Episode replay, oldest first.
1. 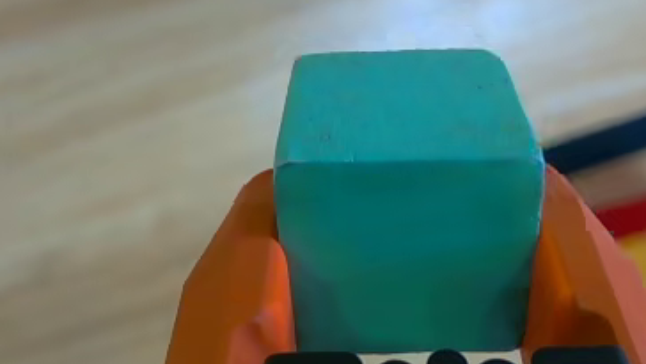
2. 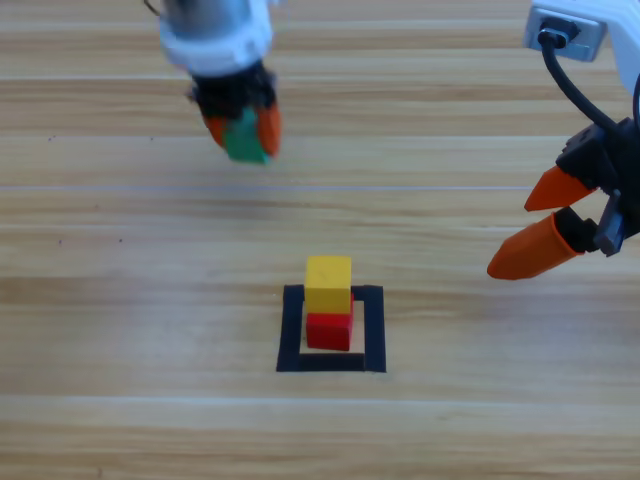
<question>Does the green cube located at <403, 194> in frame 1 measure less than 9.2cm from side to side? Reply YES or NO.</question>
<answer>YES</answer>
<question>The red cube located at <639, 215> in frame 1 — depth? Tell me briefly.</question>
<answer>28.4cm.</answer>
